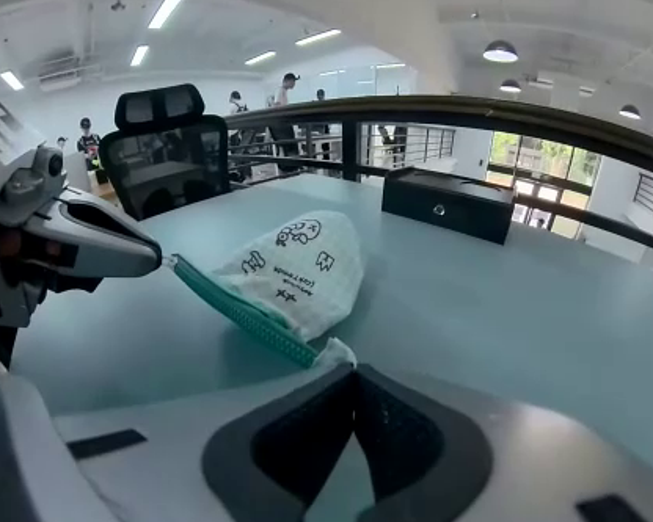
1. what depth is the pouch seen at (x=294, y=259) at
No need to be exact.
222 millimeters
2. Pixel (x=319, y=184): how much farther than pixel (x=415, y=232)? No need to be exact.
299 millimeters
3. Tell me if pixel (x=303, y=254) is nearer to the camera than 97 millimeters.
no
4. How much farther into the scene does pixel (x=462, y=195) lie than pixel (x=386, y=364)? No need to be exact.
165 millimeters
